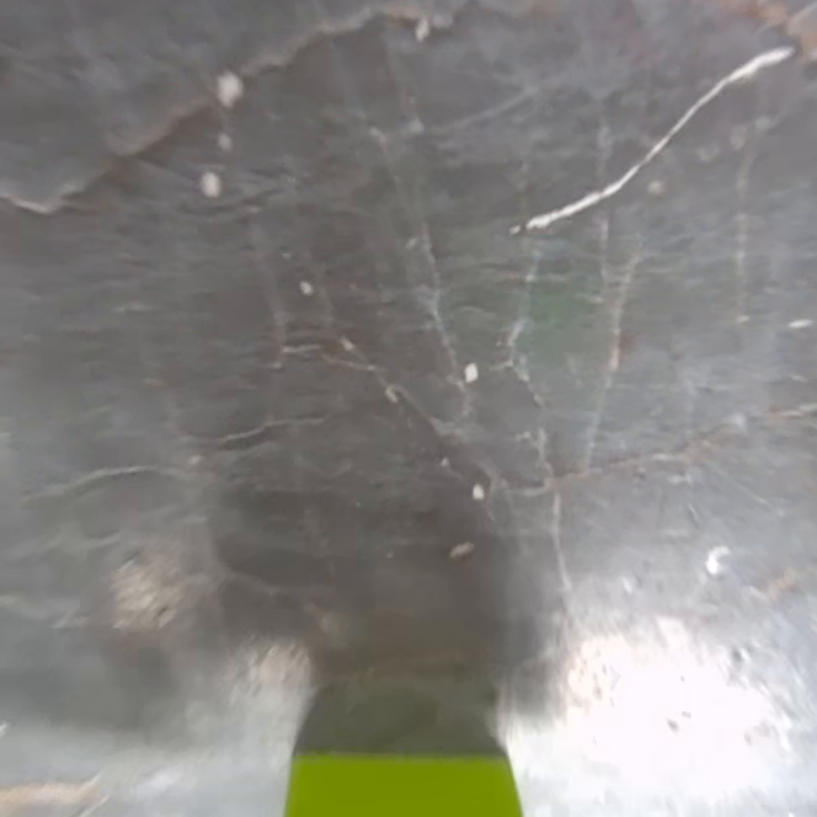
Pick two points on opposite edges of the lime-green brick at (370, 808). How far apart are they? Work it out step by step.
Physical size: about 3.1 cm
Opposite edges: (285, 807), (520, 812)
Size in pixels = sqrt((520 - 285)^2 + (812 - 807)^2) = 235 px
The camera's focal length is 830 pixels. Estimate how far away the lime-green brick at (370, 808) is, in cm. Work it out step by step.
Distance = focal length * physical size / size in pixels = 830 * 3.1 / 235 = 10.9 cm
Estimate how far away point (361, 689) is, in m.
0.12
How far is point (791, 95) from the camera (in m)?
0.09
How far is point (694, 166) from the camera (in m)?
0.10
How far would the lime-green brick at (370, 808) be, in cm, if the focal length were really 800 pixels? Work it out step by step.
Distance = focal length * physical size / size in pixels = 800 * 3.1 / 235 = 10.6 cm
